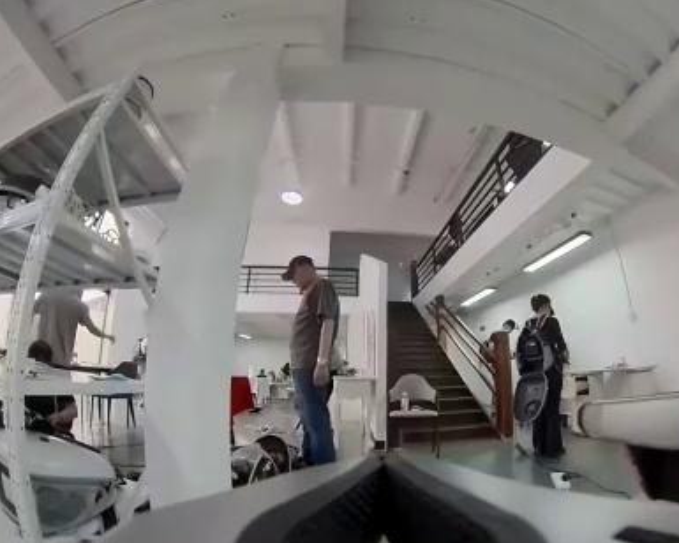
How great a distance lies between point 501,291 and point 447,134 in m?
3.218

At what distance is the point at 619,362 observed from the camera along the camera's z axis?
1.765m

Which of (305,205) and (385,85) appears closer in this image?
(385,85)

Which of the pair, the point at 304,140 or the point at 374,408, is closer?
the point at 374,408

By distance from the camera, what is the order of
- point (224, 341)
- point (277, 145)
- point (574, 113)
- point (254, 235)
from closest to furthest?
point (224, 341)
point (574, 113)
point (277, 145)
point (254, 235)

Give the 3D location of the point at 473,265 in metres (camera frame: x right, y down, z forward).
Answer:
(1.840, -0.136, 3.430)

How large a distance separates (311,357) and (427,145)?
203.10 inches

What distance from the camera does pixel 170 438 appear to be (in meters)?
0.635

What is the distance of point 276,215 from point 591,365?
22.438 ft

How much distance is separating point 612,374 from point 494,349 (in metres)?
1.396

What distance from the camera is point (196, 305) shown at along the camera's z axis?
0.805 meters

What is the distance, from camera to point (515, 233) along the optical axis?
101.87 inches

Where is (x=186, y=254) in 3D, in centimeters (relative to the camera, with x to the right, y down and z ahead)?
(-51.1, -7.0, 85.2)

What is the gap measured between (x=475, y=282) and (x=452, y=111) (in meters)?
3.338

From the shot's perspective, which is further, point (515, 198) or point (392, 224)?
point (392, 224)

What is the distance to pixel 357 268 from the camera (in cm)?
650.7

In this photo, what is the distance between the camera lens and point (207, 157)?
100.2 cm

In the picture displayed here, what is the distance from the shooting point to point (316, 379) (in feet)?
4.799

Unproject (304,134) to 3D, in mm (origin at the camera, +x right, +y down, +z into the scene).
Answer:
(-723, -2711, 5182)

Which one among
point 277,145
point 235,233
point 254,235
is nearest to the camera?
point 235,233

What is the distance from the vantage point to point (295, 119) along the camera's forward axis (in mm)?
4812

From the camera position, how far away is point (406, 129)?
4855 millimetres

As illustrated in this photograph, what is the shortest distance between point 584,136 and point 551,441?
2.401 metres
